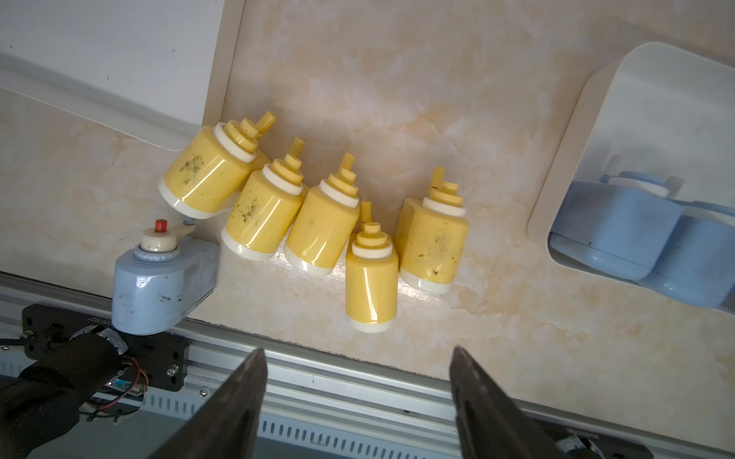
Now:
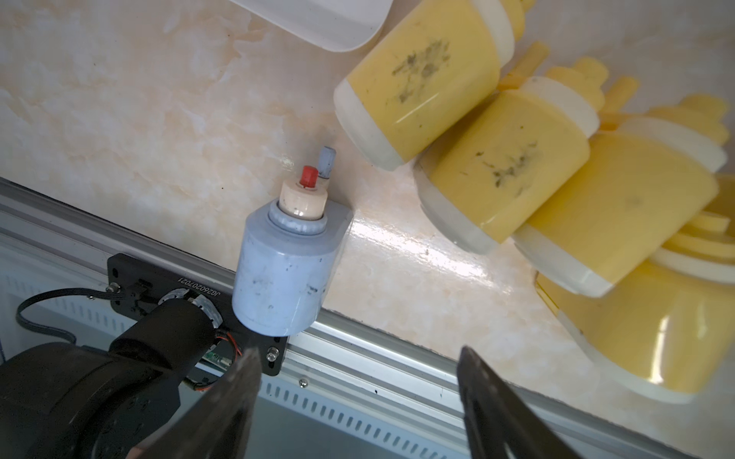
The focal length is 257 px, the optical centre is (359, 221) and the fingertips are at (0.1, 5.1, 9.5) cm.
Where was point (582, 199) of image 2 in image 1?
[299, 224]
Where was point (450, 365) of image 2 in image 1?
[312, 353]
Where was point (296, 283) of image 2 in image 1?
[149, 294]
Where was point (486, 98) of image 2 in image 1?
[245, 177]
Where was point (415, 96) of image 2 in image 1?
[193, 181]
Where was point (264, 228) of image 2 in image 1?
[128, 262]
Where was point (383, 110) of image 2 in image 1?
[177, 188]
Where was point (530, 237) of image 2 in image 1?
[286, 249]
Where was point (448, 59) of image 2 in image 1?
[203, 163]
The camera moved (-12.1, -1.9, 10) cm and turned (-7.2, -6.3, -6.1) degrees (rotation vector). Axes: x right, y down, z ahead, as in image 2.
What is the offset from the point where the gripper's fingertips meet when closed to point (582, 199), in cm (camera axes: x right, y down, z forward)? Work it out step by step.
In image 1: (299, 224)
Lens distortion: small
Corrected for the turn = (299, 224) rotated by (7.2, 6.3, 6.1) degrees = (330, 187)
Shift in x = 330 - 582 = -252 px
Pixels from centre = 330 - 359 = -29 px
Depth = (focal length * move right - pixels from centre * move ahead) / shift = (257 * (-12.1) - (-29) * 10) / (-252) = (-3109.7 - (-290)) / (-252) = -2819.7 / (-252) = 11.2 cm
Right of the camera = (x - centre x) * depth / focal length = (582 - 359) * 11.2 / 257 = 9.7 cm
Down from the camera = (y - centre y) * depth / focal length = (199 - 221) * 11.2 / 257 = -1.0 cm
From the fingertips = (right, down, depth) - fingertips = (9.7, -1.0, 11.2) - (0.1, 5.1, 9.5) = (9.6, -6.1, 1.7) cm
Would closing now pinch that exact spot? no
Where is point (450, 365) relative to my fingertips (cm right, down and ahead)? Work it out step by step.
In image 1: (312, 353)
Lens distortion: small
Corrected for the turn = (312, 353) rotated by (7.2, 6.3, 6.1) degrees = (331, 309)
Shift in x = 331 - 450 = -119 px
Pixels from centre = 331 - 359 = -28 px
Depth = (focal length * move right - pixels from centre * move ahead) / shift = (257 * (-12.1) - (-28) * 10) / (-119) = (-3109.7 - (-280)) / (-119) = -2829.7 / (-119) = 23.8 cm
Right of the camera ~ 8.5 cm
Down from the camera ~ 12.5 cm
From the fingertips = (right, down, depth) - fingertips = (8.5, 12.5, 23.8) - (0.1, 5.1, 9.5) = (8.4, 7.4, 14.3) cm
Would closing now pinch that exact spot? no
